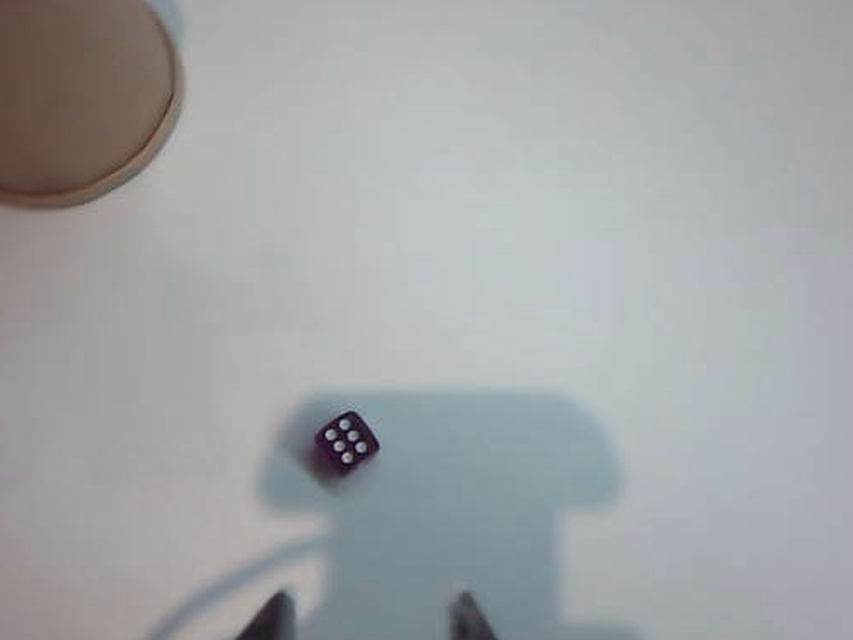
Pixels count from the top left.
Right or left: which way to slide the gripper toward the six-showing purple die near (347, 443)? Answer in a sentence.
The six-showing purple die near (347, 443) is positioned to the gripper's left.
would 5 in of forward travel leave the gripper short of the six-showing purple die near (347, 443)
No.
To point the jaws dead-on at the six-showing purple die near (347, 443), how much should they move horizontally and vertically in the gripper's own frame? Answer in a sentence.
To center the six-showing purple die near (347, 443) on the tool axis, the gripper moves 0.6 in left and 1.7 in down.
